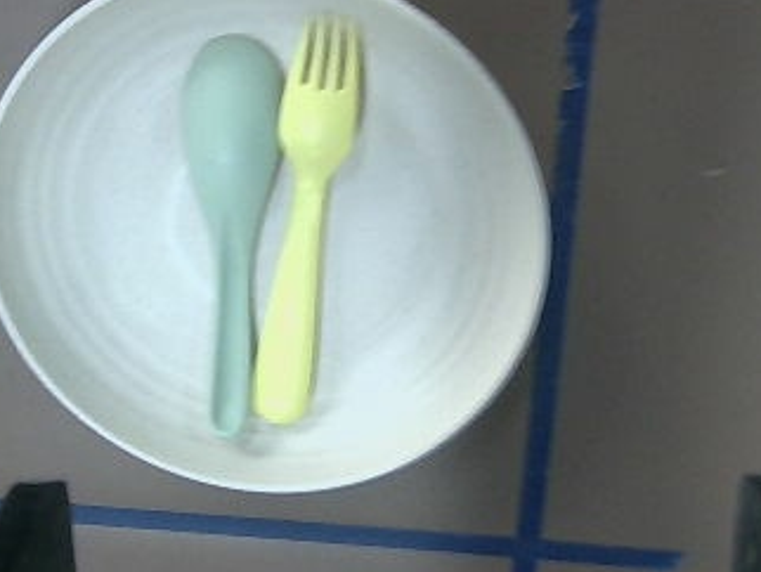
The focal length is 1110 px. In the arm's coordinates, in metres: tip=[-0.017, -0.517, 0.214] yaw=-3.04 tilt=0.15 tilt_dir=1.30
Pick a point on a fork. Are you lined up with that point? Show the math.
Fork: at (320, 100)
Spot straight below the gripper: (407, 112)
Error right in the picture ≈ -0.028 m
Error up in the picture ≈ 0.008 m
Picture right, in the arm's axes = (cos(yaw), sin(yaw)) = (cos(-3.04), sin(-3.04)) = (-0.995, -0.101)
Picture up, in the arm's axes = (-sin(yaw), cos(yaw)) = (0.101, -0.995)
Move = error right × picture right + error up × picture up = -0.028 × (-0.995, -0.101) + 0.008 × (0.101, -0.995) = (0.029, -0.005) m
Target = tip + move = (-0.017, -0.517) + (0.029, -0.005) = (0.012, -0.522) m
Length of the move = √(0.029² + (-0.005)²) = 0.029 m
Lined up (within 0.02 m)? 0.029 ≥ 0.02, so no
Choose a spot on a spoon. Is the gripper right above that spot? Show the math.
Spoon: at (232, 88)
Spot straight below the gripper: (407, 112)
Error right in the picture ≈ -0.059 m
Error up in the picture ≈ 0.011 m
Picture right, in the arm's axes = (cos(yaw), sin(yaw)) = (cos(-3.04), sin(-3.04)) = (-0.995, -0.101)
Picture up, in the arm's axes = (-sin(yaw), cos(yaw)) = (0.101, -0.995)
Move = error right × picture right + error up × picture up = -0.059 × (-0.995, -0.101) + 0.011 × (0.101, -0.995) = (0.060, -0.005) m
Target = tip + move = (-0.017, -0.517) + (0.060, -0.005) = (0.043, -0.522) m
Length of the move = √(0.060² + (-0.005)²) = 0.060 m
Lined up (within 0.02 m)? 0.060 ≥ 0.02, so no
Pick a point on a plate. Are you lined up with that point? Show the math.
Plate: at (95, 254)
Spot straight below the gripper: (407, 112)
Error right in the picture ≈ -0.115 m
Error up in the picture ≈ -0.054 m
Picture right, in the arm's axes = (cos(yaw), sin(yaw)) = (cos(-3.04), sin(-3.04)) = (-0.995, -0.101)
Picture up, in the arm's axes = (-sin(yaw), cos(yaw)) = (0.101, -0.995)
Move = error right × picture right + error up × picture up = -0.115 × (-0.995, -0.101) + (-0.054) × (0.101, -0.995) = (0.109, 0.065) m
Target = tip + move = (-0.017, -0.517) + (0.109, 0.065) = (0.092, -0.452) m
Length of the move = √(0.109² + 0.065²) = 0.127 m
Lined up (within 0.02 m)? 0.127 ≥ 0.02, so no
